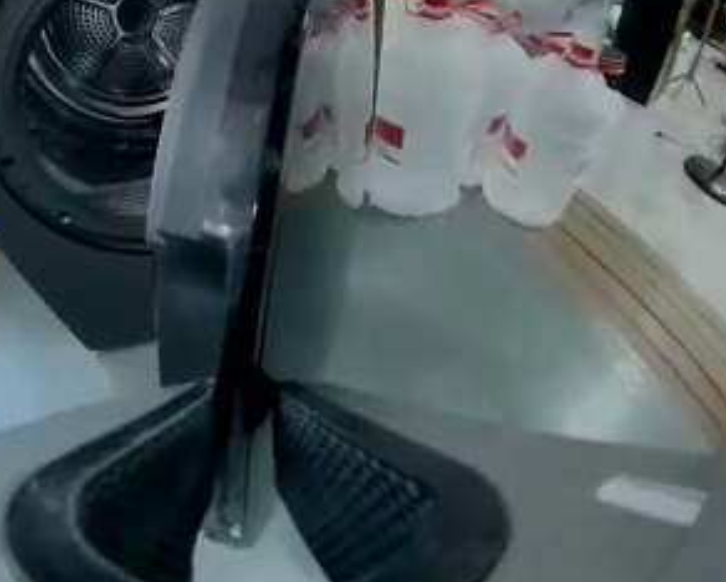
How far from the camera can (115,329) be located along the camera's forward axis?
0.590 m

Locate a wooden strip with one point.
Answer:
(682, 299)

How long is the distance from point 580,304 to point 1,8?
1193 mm

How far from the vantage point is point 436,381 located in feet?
2.496

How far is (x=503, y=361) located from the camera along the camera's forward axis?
81.3 cm

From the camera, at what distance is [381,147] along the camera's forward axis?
2.698 feet

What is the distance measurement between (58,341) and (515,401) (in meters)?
0.941

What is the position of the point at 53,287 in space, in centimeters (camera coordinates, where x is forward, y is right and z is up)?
(44.5, -45.8, -1.6)

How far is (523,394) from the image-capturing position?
0.784 m

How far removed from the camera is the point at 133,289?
0.525 meters

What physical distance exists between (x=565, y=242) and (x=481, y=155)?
34.3cm

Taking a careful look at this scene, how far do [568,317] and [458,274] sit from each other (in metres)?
0.286

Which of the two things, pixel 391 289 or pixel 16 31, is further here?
pixel 391 289

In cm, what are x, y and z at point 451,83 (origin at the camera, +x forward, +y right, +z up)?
(69.5, 19.6, 39.8)

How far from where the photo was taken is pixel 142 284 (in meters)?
0.527

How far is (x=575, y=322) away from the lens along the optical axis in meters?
0.914

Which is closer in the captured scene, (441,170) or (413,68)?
(413,68)

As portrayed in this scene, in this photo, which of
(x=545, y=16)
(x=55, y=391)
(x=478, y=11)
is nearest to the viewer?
(x=55, y=391)
